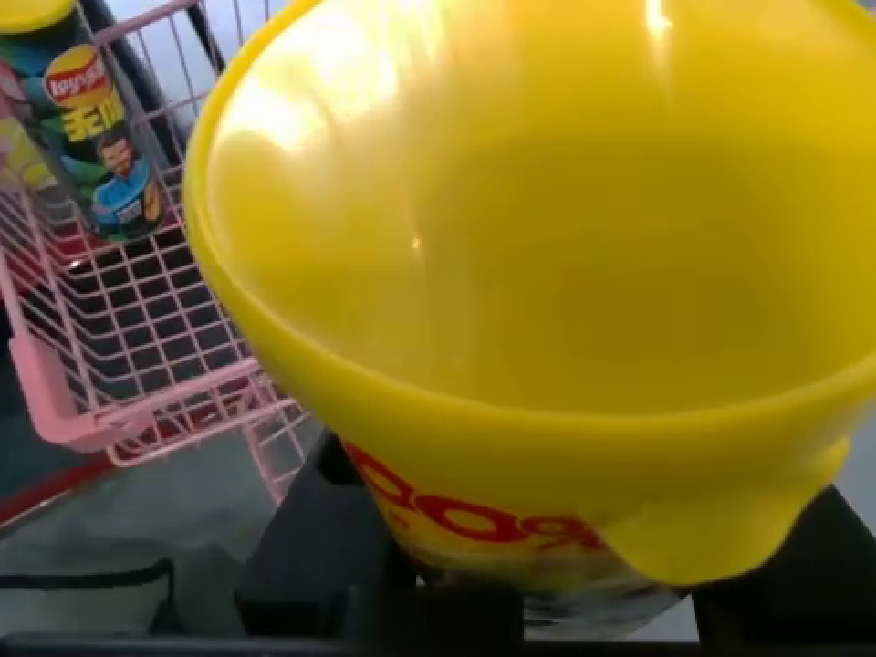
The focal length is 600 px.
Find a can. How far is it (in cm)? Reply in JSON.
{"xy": [48, 70], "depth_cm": 36.8}
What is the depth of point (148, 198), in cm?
49.4
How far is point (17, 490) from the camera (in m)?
0.904
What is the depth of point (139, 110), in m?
0.492
